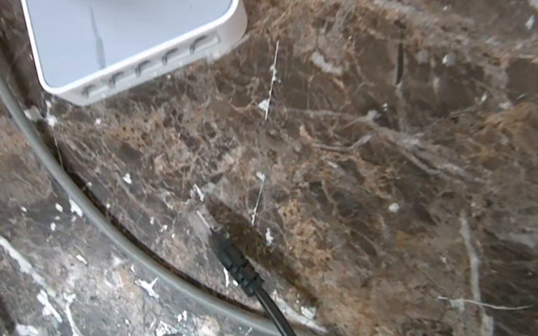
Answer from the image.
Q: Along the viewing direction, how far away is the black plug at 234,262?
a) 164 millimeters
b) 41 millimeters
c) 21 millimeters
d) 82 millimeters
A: a) 164 millimeters
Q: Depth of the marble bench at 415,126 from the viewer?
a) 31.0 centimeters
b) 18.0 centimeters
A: b) 18.0 centimeters
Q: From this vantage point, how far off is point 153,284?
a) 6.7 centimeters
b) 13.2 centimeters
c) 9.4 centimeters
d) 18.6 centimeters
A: d) 18.6 centimeters
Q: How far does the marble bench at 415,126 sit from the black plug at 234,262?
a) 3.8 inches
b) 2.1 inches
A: a) 3.8 inches
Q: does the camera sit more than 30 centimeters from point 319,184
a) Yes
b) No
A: b) No
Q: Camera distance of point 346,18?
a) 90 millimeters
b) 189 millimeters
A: b) 189 millimeters
